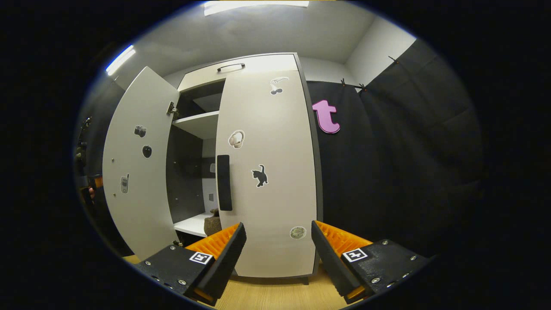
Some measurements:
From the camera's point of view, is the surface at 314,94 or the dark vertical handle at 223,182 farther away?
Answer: the surface at 314,94
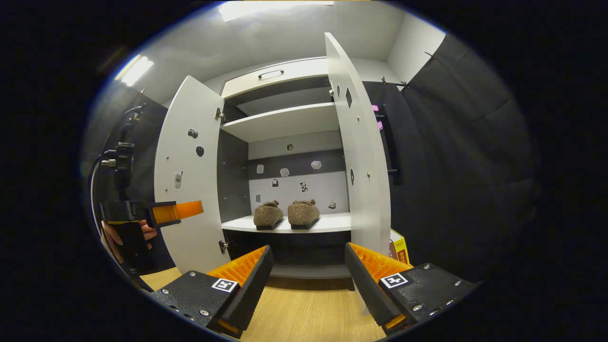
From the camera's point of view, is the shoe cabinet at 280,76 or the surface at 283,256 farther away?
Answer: the surface at 283,256
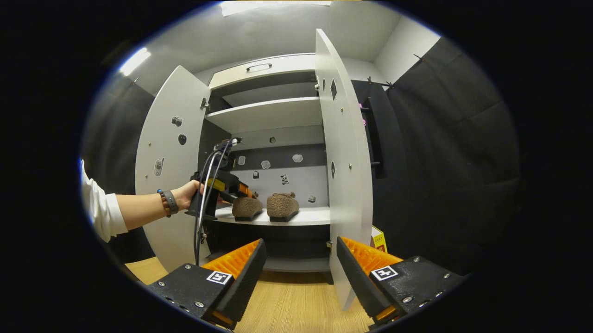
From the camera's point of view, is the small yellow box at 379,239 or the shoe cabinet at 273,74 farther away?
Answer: the shoe cabinet
